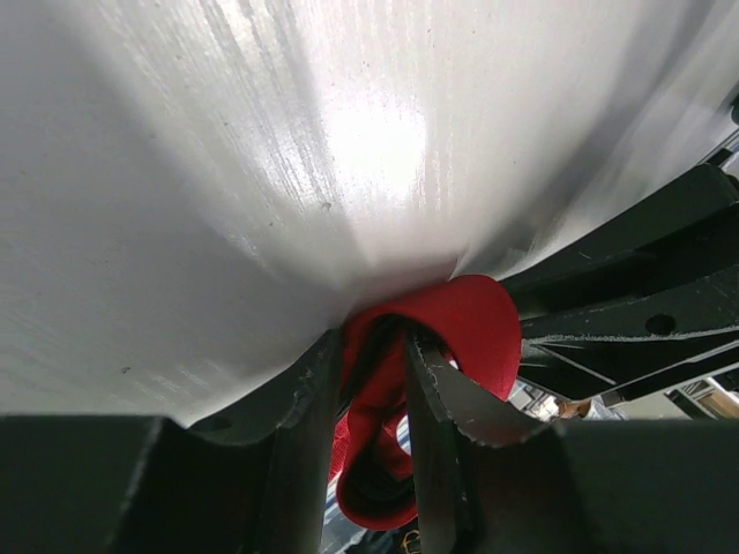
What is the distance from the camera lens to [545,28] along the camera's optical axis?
11.0 cm

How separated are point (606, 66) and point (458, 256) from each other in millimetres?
81

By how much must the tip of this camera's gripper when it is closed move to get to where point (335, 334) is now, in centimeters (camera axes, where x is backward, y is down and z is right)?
(1.3, 0.0, -0.9)

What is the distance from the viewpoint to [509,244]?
0.688 feet

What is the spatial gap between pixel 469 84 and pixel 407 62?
0.080 ft

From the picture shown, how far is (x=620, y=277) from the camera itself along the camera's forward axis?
0.182 meters

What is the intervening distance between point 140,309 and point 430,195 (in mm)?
81

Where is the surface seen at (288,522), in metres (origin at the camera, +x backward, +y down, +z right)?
(-0.067, 0.037, -0.012)

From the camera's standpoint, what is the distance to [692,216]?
176 millimetres

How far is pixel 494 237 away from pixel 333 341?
0.094 m

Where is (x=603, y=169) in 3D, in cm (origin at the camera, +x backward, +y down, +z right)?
(-22.4, -5.3, 11.6)

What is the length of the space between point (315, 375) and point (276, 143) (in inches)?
1.96

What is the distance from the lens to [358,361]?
150mm

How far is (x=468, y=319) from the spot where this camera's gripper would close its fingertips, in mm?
34

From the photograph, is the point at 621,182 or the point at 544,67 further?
the point at 621,182

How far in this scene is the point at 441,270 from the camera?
17.7cm

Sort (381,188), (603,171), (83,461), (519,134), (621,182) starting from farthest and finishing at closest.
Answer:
1. (621,182)
2. (603,171)
3. (519,134)
4. (381,188)
5. (83,461)

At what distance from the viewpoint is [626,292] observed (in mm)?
186

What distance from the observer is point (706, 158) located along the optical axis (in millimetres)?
403

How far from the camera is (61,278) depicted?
72mm

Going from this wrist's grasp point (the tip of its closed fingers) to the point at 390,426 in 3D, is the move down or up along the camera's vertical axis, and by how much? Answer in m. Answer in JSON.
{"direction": "down", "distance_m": 0.034}

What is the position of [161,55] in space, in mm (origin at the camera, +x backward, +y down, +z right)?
(-59, -29, -28)

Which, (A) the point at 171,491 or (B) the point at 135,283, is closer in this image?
(A) the point at 171,491

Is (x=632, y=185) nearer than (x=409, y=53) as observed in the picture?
No

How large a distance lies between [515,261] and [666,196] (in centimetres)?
7.3

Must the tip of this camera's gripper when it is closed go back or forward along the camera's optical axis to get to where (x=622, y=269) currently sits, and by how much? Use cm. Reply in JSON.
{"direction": "forward", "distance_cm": 3.1}

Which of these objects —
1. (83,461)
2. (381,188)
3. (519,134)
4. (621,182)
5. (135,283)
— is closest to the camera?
(83,461)
